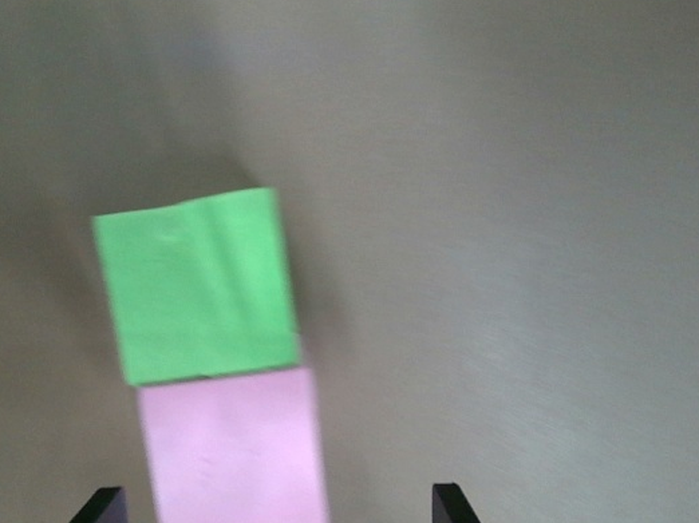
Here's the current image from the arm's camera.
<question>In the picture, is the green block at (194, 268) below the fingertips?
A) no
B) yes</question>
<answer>A</answer>
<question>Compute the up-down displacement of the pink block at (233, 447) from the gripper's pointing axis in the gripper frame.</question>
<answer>Up 0.006 m</answer>
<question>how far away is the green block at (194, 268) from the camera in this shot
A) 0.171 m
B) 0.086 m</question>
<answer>A</answer>
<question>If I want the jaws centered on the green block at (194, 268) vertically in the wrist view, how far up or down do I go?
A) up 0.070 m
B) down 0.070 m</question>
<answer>A</answer>
